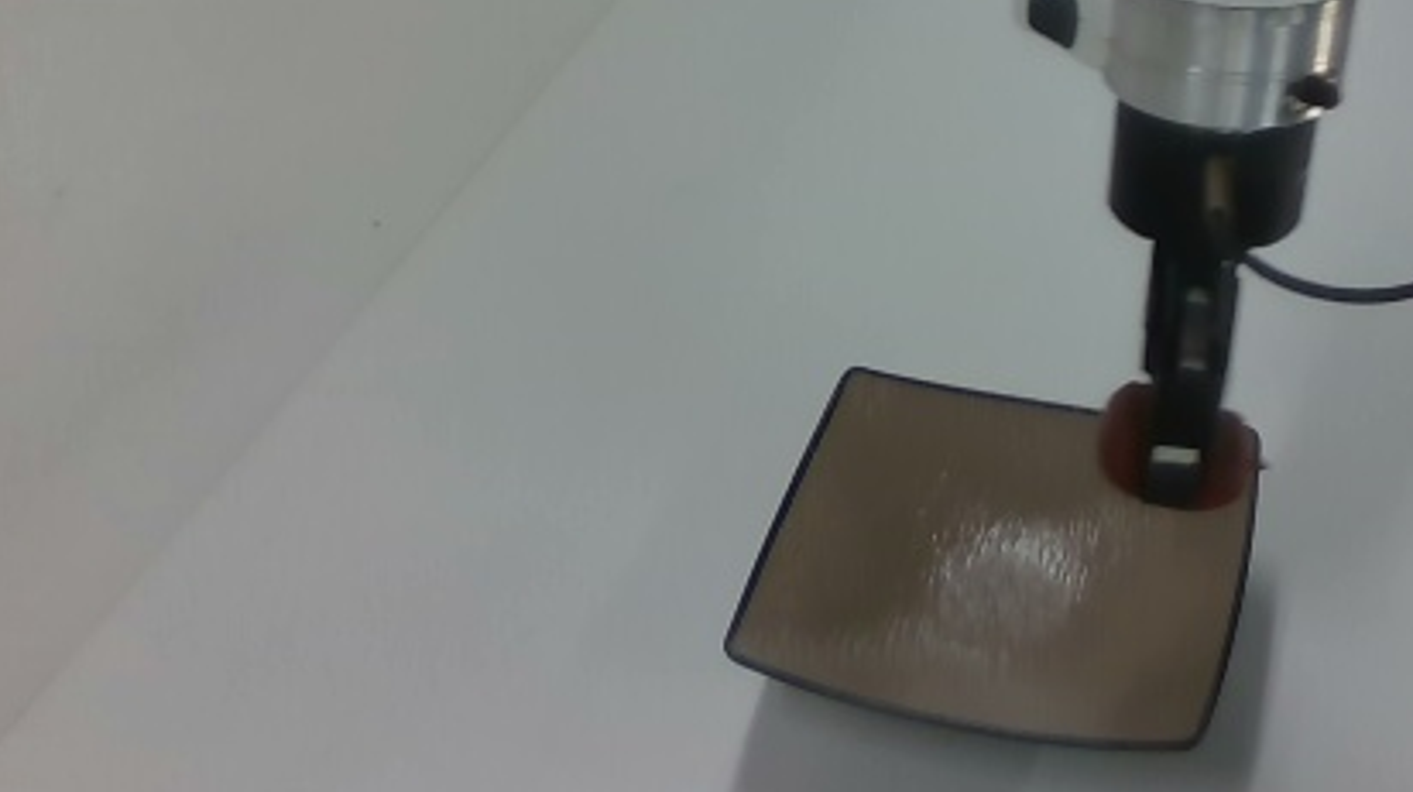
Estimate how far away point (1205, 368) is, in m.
0.772
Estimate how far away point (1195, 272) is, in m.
0.783
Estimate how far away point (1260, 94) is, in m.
0.739
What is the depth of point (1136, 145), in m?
0.778
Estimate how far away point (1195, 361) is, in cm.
77.3
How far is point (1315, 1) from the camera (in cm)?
72.6
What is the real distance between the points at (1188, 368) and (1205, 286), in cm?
3.4
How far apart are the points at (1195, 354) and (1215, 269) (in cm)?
3.4
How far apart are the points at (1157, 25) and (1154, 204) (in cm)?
7.3
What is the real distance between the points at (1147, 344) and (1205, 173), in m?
0.086
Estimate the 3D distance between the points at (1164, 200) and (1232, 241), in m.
0.030
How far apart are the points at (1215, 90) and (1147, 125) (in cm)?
4.0
